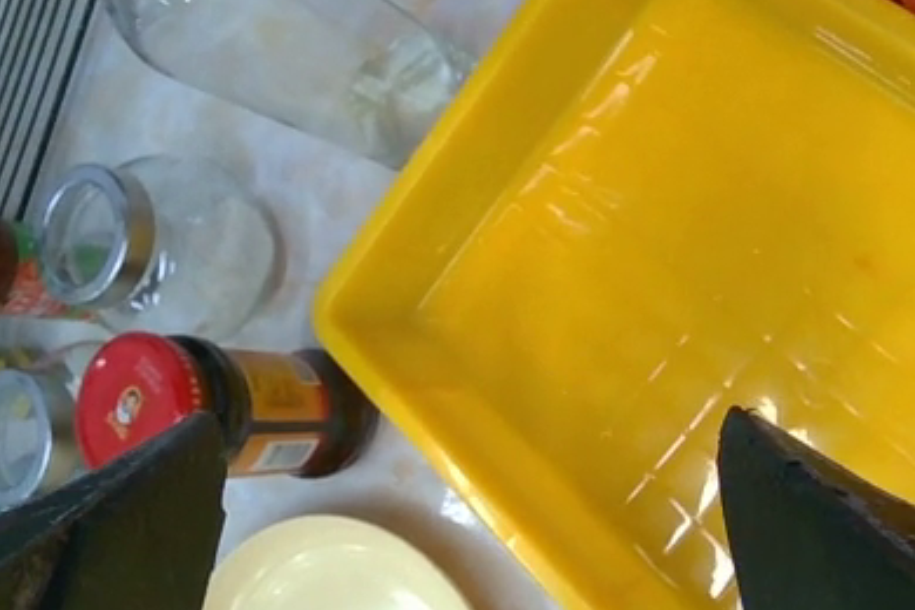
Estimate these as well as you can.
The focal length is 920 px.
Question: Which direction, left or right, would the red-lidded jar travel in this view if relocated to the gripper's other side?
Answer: right

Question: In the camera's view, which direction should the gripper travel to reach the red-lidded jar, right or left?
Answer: left

